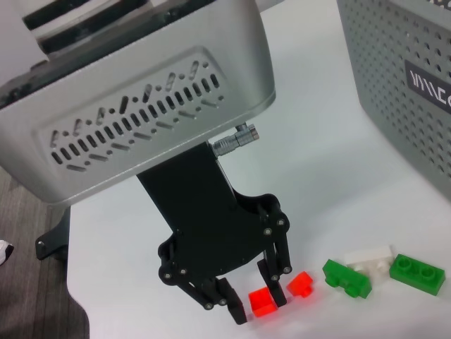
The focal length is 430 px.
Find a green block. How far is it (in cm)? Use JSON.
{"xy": [347, 277], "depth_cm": 29.6}
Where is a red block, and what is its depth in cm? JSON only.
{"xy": [262, 303], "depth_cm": 30.5}
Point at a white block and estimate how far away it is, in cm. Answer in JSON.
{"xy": [368, 258], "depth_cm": 30.0}
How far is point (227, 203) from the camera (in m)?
0.225
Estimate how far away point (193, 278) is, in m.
0.248
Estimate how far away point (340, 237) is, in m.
0.335
